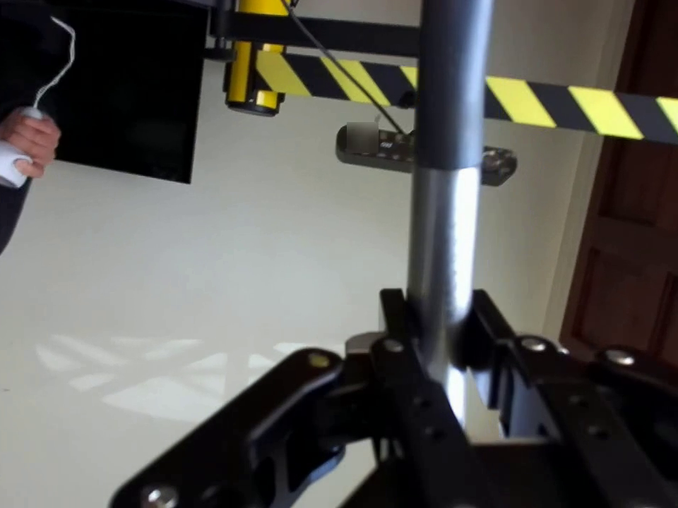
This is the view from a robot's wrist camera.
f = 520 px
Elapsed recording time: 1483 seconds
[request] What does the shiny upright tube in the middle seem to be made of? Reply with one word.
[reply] Metal
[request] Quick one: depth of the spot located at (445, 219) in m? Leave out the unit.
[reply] 0.14
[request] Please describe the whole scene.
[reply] A dark mechanical gripper is in the foreground, with a shiny silver tube running upward from between its jaws. Behind it are a pale wall, a yellow and black striped band, a dark rectangular panel and brown panelled woodwork on the right. At the left edge, a hand holds a white object with a pale cord.
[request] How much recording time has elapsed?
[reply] The elapsed recording time is 1483 seconds.
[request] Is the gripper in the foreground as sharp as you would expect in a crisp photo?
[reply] No, the gripper parts close to the camera look soft and somewhat blurred.
